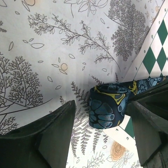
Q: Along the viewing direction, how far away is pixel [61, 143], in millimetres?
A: That's 104 mm.
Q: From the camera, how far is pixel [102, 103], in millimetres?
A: Maybe 150 mm.
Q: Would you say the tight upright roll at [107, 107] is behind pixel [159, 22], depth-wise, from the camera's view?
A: No
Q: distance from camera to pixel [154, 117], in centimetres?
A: Pixel [154, 117] sits about 9.4 cm away.
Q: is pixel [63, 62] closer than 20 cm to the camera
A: Yes
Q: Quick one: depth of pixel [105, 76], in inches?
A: About 7.7 in.
